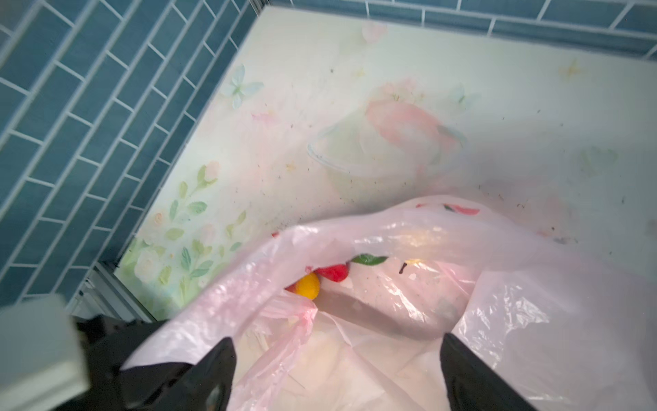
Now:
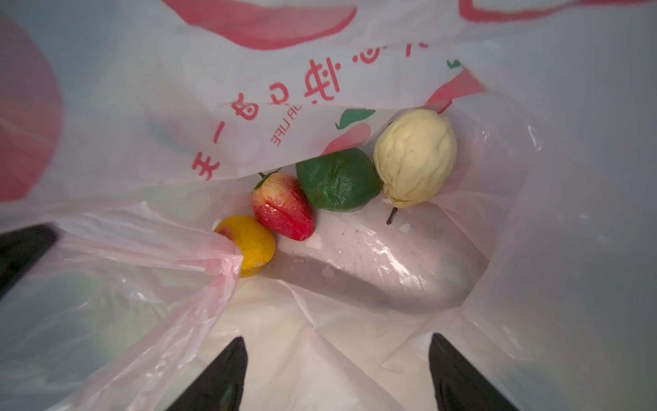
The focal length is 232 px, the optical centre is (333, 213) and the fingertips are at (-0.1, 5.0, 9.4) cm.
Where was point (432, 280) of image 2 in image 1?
[432, 315]
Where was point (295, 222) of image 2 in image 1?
[336, 270]
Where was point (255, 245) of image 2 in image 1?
[309, 286]
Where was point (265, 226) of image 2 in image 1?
[316, 273]
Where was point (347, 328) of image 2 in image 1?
[372, 348]
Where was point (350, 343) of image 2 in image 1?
[375, 358]
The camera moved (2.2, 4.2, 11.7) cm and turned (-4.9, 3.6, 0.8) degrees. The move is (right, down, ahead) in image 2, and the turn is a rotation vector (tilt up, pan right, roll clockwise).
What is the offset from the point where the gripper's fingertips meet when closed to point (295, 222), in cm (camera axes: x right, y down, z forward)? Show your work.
In image 1: (336, 270)
Lens distortion: small, but non-square pixels can throw off triangulation
Depth ≈ 23.8 cm
Right of the camera = (x − centre x) × depth ÷ focal length = (295 − 333) × 23.8 ÷ 232 = -3.9 cm
Down from the camera = (y − centre y) × depth ÷ focal length = (222 − 213) × 23.8 ÷ 232 = 0.9 cm
From the fingertips = (right, down, depth) − fingertips = (-3.9, 0.9, 23.8) − (-0.1, 5.0, 9.4) = (-3.8, -4.1, 14.4) cm
If I closed now, would that point be between the fingertips? no
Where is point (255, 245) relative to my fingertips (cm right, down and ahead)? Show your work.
In image 1: (309, 286)
Lens distortion: small
Without the rotation = (309, 286) rotated by (4.9, -3.6, -0.8) degrees = (296, 266)
Disparity in x = 296 − 255 = 41 px
Pixels from centre = 296 − 333 = -37 px
Depth = (focal length × move right − pixels from centre × move ahead) ÷ disparity = (232 × 2.2 − (-37) × 11.7) ÷ 41 = (510.4 − (-432.9)) ÷ 41 = 943.3 ÷ 41 = 23.0 cm
Right of the camera ≈ -7.8 cm
Down from the camera ≈ 2.9 cm
From the fingertips = (right, down, depth) − fingertips = (-7.8, 2.9, 23.0) − (-0.1, 5.0, 9.4) = (-7.7, -2.1, 13.6) cm
If I closed now, would that point be between the fingertips? no
